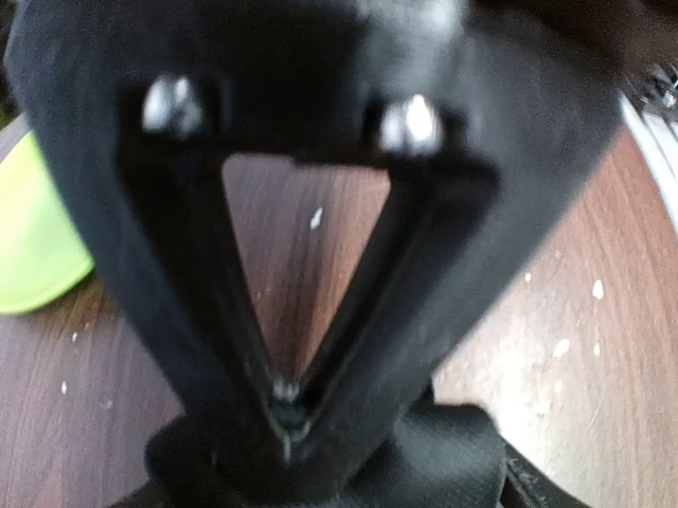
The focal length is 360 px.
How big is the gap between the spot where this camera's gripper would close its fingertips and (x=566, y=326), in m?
0.086

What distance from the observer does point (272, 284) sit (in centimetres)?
12.4

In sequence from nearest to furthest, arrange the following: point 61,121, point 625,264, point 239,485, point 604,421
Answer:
point 61,121 < point 239,485 < point 604,421 < point 625,264

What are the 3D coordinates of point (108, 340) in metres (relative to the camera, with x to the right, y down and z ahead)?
(-0.093, 0.029, 0.115)

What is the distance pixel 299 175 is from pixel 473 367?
102mm

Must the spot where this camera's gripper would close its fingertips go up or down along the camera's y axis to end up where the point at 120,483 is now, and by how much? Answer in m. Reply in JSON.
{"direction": "down", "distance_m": 0.023}

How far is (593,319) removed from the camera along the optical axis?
113 mm

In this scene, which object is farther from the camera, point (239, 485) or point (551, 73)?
point (239, 485)

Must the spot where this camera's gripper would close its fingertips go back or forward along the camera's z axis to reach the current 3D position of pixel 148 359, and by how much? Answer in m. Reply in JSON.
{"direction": "forward", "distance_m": 0.019}

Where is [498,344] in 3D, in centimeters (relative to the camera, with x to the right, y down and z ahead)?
(5.1, 2.7, 11.1)

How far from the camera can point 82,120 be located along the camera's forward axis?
0.081ft

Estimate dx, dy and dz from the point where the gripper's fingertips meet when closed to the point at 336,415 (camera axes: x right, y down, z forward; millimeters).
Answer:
(-3, -32, -46)

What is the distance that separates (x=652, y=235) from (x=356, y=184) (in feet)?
0.476

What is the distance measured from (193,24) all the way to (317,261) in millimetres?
107

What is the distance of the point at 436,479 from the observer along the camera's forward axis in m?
0.053

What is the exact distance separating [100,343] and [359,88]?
0.138 meters

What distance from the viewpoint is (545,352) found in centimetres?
10.8

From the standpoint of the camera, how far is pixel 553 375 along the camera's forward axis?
0.105 metres

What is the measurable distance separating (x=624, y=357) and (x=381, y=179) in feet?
0.400

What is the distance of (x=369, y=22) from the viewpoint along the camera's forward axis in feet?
0.081

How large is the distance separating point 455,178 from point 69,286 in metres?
0.137

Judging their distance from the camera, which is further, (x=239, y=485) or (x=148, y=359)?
(x=148, y=359)

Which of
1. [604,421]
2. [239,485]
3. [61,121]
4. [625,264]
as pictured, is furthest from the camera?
[625,264]

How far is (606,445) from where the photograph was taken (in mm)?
91

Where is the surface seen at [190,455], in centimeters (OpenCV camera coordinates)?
(-2.9, 3.5, 5.4)

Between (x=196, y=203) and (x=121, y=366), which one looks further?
(x=121, y=366)

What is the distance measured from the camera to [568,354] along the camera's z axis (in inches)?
4.23
